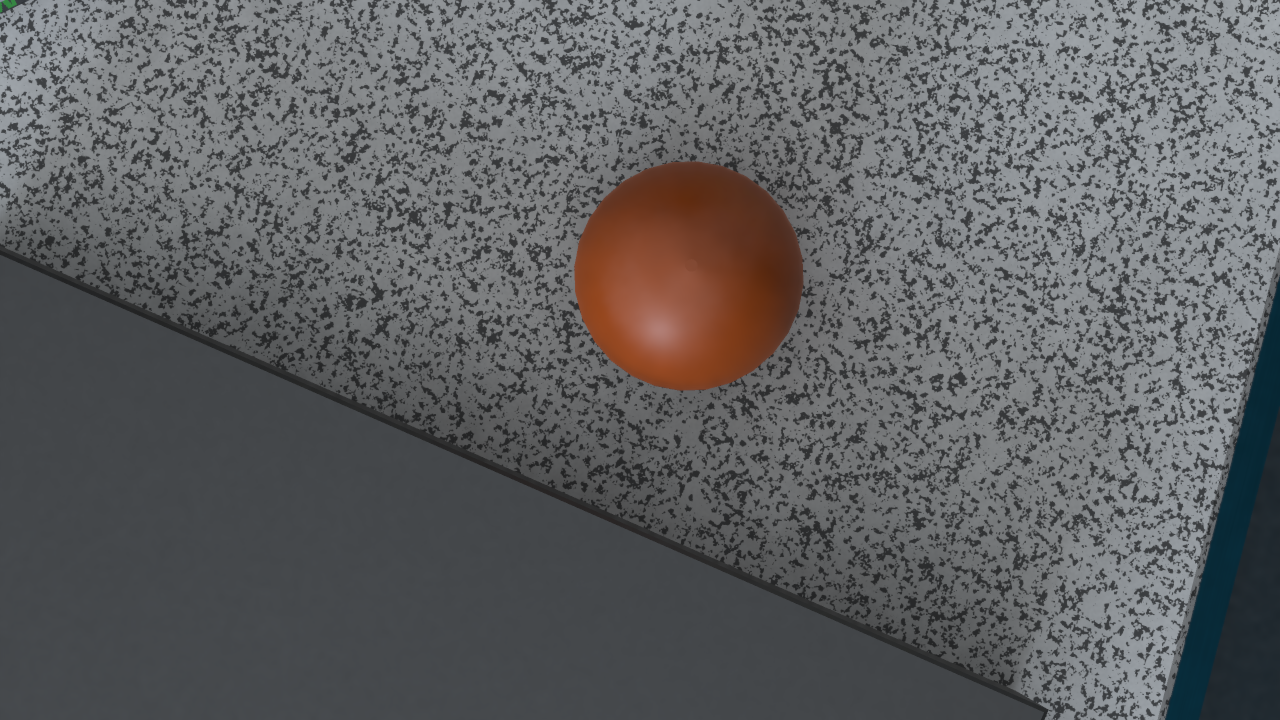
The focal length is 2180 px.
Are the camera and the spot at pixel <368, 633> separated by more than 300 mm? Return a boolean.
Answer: True
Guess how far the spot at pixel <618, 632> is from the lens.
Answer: About 415 mm
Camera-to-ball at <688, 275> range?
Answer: About 411 mm
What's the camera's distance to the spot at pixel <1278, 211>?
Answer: About 458 mm
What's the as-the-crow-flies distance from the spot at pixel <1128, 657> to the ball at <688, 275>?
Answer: About 128 mm
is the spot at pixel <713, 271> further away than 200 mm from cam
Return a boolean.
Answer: True
